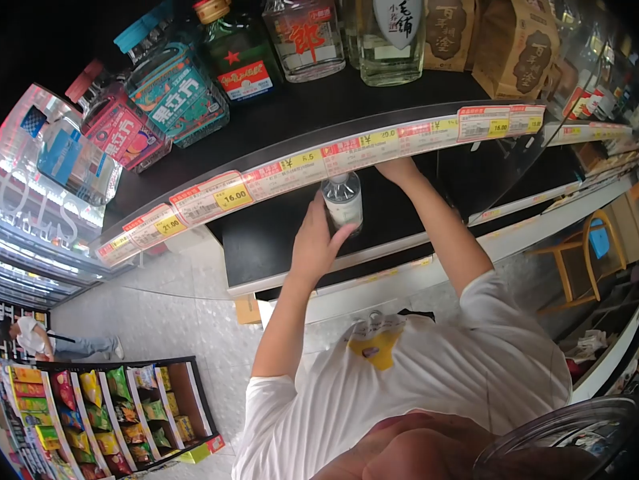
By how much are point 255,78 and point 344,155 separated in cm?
12.1

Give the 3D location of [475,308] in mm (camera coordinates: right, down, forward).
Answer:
(244, 105, 316)

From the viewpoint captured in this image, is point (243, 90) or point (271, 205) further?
point (271, 205)

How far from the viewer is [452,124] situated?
170mm

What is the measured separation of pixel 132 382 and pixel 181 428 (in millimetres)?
710

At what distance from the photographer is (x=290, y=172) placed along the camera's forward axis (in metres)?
0.187

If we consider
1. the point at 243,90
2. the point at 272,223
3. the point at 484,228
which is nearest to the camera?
the point at 243,90

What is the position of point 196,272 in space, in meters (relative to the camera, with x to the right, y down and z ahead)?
(-1.155, 0.300, 2.074)

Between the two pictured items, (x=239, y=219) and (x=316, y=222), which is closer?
(x=316, y=222)

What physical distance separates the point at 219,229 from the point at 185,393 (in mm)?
1782

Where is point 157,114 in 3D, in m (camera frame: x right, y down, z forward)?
(-0.150, -0.118, 0.169)

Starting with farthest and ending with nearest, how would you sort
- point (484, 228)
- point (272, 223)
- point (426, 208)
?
point (484, 228), point (272, 223), point (426, 208)

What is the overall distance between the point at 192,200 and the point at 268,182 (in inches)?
2.70

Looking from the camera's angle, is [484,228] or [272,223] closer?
[272,223]

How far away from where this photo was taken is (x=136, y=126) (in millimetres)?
176

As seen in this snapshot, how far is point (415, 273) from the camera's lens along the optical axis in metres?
0.765

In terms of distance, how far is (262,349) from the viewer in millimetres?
417

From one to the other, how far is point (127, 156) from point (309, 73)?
0.221 meters

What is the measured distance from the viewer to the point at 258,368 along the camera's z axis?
40.9 centimetres

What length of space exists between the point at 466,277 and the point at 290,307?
0.320 m

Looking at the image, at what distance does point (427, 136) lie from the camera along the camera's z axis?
177mm

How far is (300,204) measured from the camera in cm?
57.2

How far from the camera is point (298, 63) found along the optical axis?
0.717 ft
